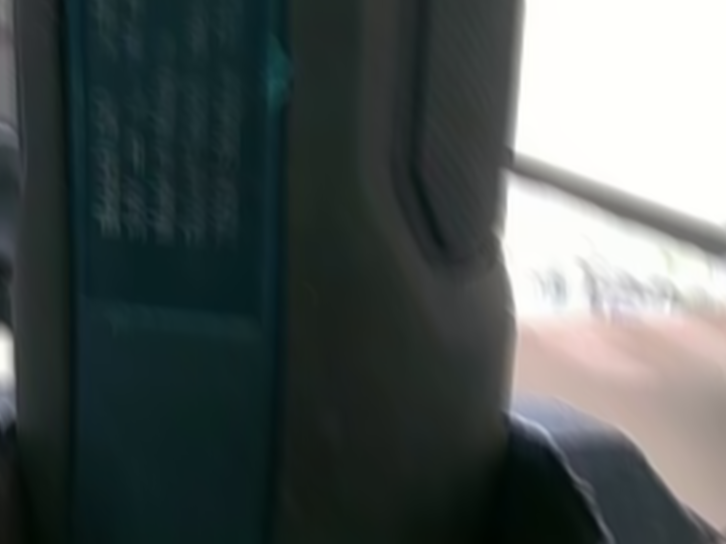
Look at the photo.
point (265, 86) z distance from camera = 0.061 m
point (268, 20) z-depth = 0.060 m
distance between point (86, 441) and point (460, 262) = 0.027 m
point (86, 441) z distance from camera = 0.069 m
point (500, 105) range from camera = 0.068 m
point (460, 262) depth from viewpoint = 0.068 m
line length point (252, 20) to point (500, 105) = 0.017 m
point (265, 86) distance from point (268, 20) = 0.004 m
